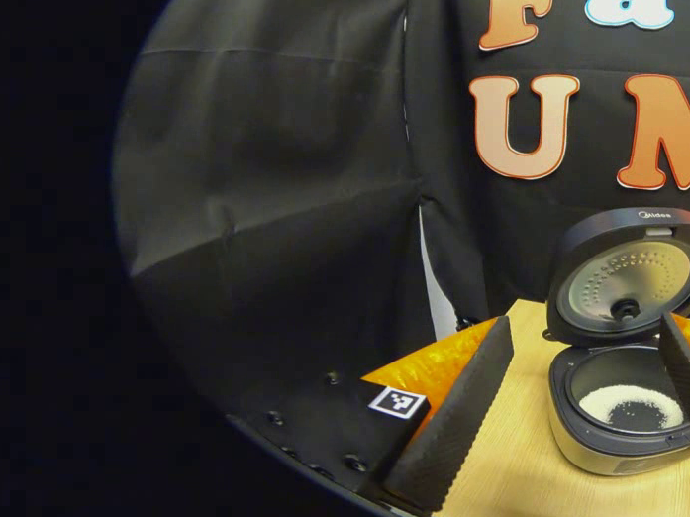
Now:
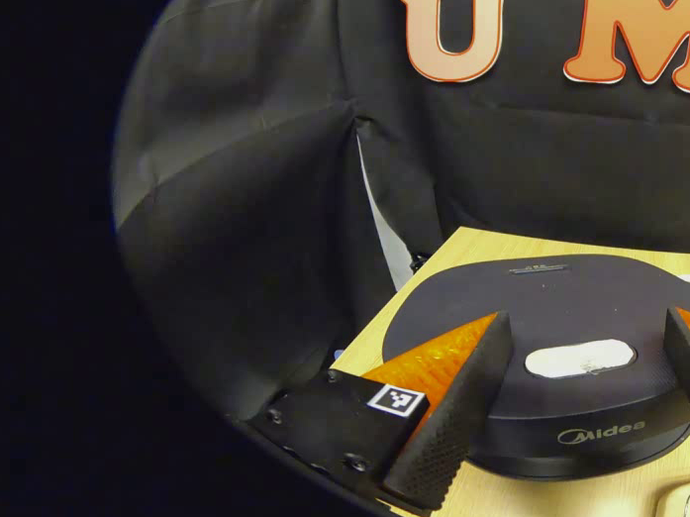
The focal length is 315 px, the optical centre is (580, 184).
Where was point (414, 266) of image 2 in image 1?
[460, 330]
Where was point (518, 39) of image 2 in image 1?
[577, 144]
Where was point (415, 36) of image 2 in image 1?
[484, 130]
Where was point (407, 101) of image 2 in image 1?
[465, 183]
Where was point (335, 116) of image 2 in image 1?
[404, 193]
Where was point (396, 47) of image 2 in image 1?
[459, 133]
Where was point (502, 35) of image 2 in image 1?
[566, 142]
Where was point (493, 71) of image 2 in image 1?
[556, 173]
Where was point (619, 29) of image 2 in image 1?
[662, 144]
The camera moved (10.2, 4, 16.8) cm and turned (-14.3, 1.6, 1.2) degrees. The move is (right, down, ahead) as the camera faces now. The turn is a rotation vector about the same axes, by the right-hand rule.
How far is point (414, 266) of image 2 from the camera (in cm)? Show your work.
Match in image 1: (460, 330)
Lens distortion: too large to triangulate
Depth: about 94.7 cm
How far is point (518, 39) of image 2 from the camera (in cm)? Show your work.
Match in image 1: (577, 144)
Lens distortion: too large to triangulate
Depth: about 59.6 cm
